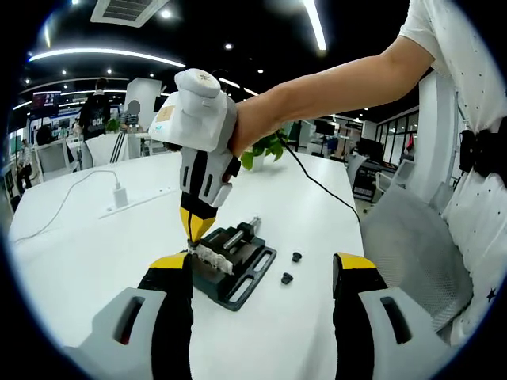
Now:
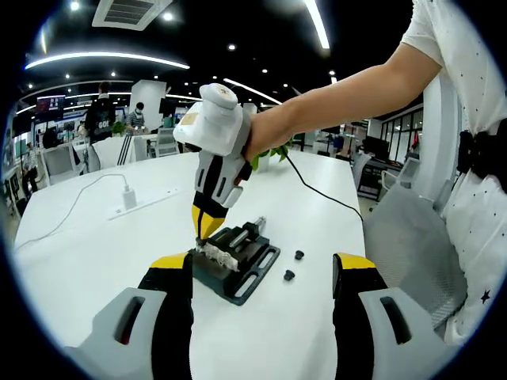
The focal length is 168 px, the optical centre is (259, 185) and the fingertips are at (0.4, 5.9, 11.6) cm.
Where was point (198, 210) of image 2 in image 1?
[187, 212]
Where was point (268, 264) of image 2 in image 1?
[265, 267]
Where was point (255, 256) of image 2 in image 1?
[250, 258]
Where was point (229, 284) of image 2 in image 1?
[223, 288]
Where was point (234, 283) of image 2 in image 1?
[228, 287]
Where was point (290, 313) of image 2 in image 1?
[288, 318]
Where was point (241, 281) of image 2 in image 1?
[236, 285]
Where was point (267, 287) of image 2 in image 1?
[263, 291]
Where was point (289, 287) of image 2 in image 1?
[286, 290]
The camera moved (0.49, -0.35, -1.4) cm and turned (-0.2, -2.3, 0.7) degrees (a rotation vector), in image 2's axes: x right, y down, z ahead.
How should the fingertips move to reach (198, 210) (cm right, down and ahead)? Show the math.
Same point in image 1: (187, 212)
Lens distortion: small
Corrected for the turn = (187, 212) rotated by (0.2, 2.3, -0.7) degrees = (195, 212)
Parallax in x = 195 - 198 = -3 px, too small to triangulate
Depth ≈ 22.6 cm
Right of the camera ≈ -8.7 cm
Down from the camera ≈ 3.7 cm
Offset = (right, down, depth) - fingertips = (-8.7, 3.7, 22.6) - (0.4, 5.9, 11.6) = (-9.1, -2.2, 11.0) cm
Is that point where the fingertips would close? no
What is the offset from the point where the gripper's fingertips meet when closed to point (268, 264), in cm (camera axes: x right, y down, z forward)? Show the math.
Same point in image 1: (265, 267)
Lens distortion: small
Corrected for the turn = (265, 267) rotated by (0.2, 2.3, -0.7) degrees = (273, 266)
Parallax in x = 273 - 268 = 5 px, too small to triangulate
Depth ≈ 27.4 cm
Right of the camera ≈ 1.6 cm
Down from the camera ≈ 14.1 cm
Offset = (right, down, depth) - fingertips = (1.6, 14.1, 27.4) - (0.4, 5.9, 11.6) = (1.2, 8.2, 15.8) cm
Is that point where the fingertips would close? no
